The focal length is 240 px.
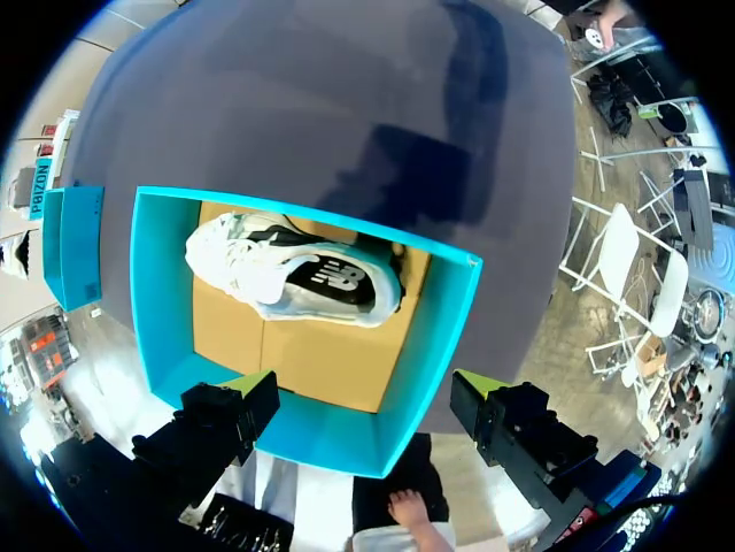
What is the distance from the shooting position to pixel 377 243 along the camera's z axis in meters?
0.316

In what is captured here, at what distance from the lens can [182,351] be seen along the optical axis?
322 mm

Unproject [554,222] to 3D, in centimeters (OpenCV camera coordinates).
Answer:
(31.2, -9.8, 30.5)

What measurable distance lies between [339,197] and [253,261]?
0.147 metres

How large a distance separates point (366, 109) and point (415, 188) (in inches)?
5.27

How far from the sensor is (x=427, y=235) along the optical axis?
31.6cm

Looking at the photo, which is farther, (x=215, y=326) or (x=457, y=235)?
(x=215, y=326)

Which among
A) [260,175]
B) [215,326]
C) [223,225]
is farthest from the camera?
[215,326]

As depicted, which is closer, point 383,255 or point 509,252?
point 383,255

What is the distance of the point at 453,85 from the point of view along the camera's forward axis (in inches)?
10.35

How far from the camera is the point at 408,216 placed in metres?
0.311

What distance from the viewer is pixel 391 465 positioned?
0.240 meters

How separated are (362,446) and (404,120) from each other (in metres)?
0.465

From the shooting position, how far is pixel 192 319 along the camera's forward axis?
0.347m

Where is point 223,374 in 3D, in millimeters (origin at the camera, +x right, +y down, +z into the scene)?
(-245, 159, 344)

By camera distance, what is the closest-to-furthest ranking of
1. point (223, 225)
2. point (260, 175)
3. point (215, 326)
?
point (223, 225) → point (260, 175) → point (215, 326)

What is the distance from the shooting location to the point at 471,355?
35.6 cm

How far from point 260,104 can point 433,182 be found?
0.291 metres

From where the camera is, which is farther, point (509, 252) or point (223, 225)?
point (509, 252)

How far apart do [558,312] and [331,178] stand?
152.5 centimetres

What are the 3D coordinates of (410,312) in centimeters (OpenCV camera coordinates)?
(6.3, 4.3, 33.5)

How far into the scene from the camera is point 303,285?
11.24 inches

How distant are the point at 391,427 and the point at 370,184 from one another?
12.74 inches
